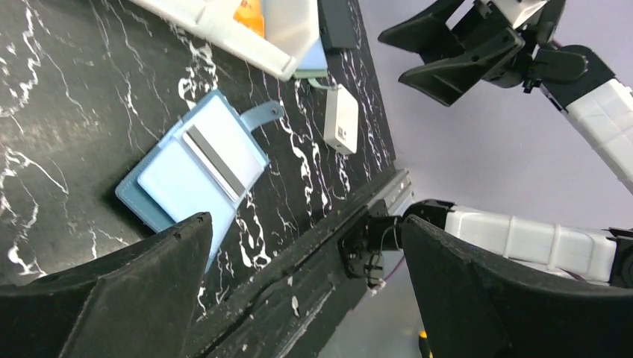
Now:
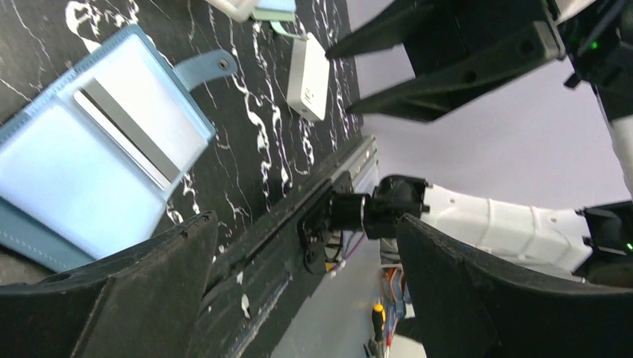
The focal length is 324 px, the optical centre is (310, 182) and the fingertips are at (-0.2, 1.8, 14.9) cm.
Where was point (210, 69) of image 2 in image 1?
[264, 115]
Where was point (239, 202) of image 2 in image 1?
[288, 217]
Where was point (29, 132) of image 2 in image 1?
[160, 158]
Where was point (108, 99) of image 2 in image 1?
[201, 138]
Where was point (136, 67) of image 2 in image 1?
[218, 116]
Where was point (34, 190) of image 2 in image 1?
[162, 193]
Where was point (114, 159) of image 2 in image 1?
[205, 177]
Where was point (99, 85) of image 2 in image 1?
[196, 129]
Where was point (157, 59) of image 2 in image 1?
[230, 110]
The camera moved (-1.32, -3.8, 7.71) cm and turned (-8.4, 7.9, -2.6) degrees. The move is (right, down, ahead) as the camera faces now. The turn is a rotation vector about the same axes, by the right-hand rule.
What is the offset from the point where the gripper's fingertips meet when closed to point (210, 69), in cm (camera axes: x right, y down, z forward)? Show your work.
In image 1: (264, 115)
Lens distortion: small, but the parallax is too slight for a reliable depth
Estimated depth: about 26.2 cm
Right of the camera = (x - centre x) * depth / focal length = (210 - 310) * 26.2 / 324 = -8.1 cm
Down from the camera = (y - centre y) * depth / focal length = (69 - 182) * 26.2 / 324 = -9.1 cm
From the fingertips = (right, down, depth) - fingertips = (-8.1, -9.1, 26.2) - (-0.2, 1.8, 14.9) = (-7.9, -10.9, 11.3) cm
Is that point where the fingertips would close? no
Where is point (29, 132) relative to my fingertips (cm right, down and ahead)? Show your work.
In image 1: (160, 158)
Lens distortion: small
With the camera's turn undone = (160, 158) rotated by (8.4, -7.9, 2.6) degrees = (99, 97)
Shift in x = 99 - 29 = 70 px
Pixels from centre = 99 - 310 = -211 px
Depth = (focal length * move right - pixels from centre * move ahead) / shift = (324 * (-1.32) - (-211) * 7.71) / 70 = (-427.68 - (-1626.81)) / 70 = 1199.13 / 70 = 17.1 cm
Right of the camera: about -15.1 cm
Down from the camera: about -2.7 cm
From the fingertips = (right, down, depth) - fingertips = (-15.1, -2.7, 17.1) - (-0.2, 1.8, 14.9) = (-14.9, -4.5, 2.2) cm
Is that point where the fingertips would close? no
